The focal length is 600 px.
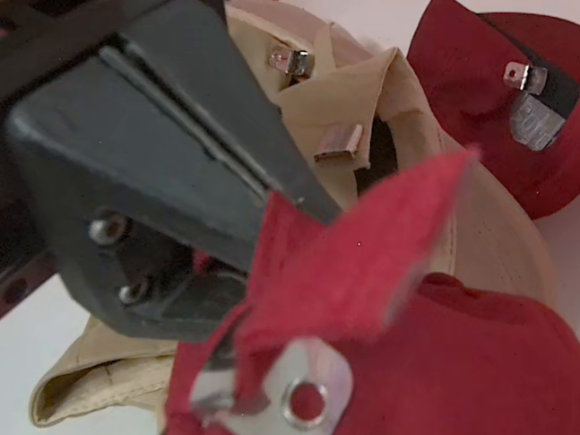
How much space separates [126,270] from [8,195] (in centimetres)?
2.5

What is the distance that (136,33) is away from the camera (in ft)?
0.421

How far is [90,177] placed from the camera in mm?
116

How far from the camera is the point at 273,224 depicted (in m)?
0.109

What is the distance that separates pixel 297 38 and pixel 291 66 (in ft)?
0.084

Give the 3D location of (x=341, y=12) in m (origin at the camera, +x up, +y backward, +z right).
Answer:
(0.211, -0.655, 0.060)

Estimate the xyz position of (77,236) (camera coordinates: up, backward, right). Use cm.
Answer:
(-0.3, -13.3, -4.1)

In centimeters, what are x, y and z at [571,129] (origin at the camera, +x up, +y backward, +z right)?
(4.8, -32.4, 16.4)

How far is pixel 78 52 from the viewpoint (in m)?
0.124

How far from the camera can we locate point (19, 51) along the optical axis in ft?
0.405

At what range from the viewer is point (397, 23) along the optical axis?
1.987 ft

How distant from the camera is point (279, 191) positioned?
11.7cm

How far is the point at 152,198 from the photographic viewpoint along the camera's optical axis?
0.373 feet

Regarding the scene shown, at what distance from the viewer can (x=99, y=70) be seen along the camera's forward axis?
12.3 cm
